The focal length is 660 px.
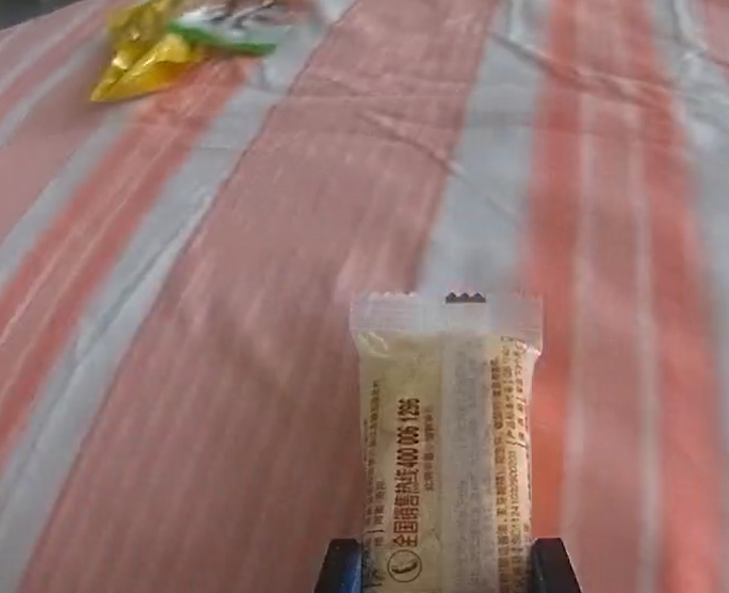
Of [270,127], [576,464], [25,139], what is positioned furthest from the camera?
[25,139]

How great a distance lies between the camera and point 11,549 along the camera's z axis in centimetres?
14.6

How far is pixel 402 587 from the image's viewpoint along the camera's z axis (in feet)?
0.350

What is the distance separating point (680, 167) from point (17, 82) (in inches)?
17.53

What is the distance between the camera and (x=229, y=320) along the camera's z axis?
18.5 centimetres

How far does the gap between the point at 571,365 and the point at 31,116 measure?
1.168ft

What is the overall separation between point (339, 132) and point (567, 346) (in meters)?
0.133

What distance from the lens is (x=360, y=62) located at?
288 millimetres

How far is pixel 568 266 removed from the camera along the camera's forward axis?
170 mm

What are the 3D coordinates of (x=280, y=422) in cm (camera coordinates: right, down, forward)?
(-2.0, 3.0, 15.5)

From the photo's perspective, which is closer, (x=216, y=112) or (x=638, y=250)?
(x=638, y=250)

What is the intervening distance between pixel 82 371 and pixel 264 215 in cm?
7.7

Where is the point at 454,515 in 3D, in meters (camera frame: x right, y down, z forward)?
(0.016, 0.039, 0.112)

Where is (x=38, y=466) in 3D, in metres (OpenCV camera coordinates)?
(-0.092, 0.044, 0.164)

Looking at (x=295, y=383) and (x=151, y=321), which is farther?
(x=151, y=321)

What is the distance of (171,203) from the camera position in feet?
0.783

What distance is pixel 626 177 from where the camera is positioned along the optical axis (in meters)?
0.192

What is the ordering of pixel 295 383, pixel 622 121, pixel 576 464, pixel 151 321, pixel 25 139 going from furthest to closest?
1. pixel 25 139
2. pixel 622 121
3. pixel 151 321
4. pixel 295 383
5. pixel 576 464

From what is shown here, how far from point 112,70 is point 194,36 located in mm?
46

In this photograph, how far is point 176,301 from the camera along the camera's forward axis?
197mm

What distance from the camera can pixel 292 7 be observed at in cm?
35.1

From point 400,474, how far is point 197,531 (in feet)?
0.171

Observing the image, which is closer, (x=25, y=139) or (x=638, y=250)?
(x=638, y=250)
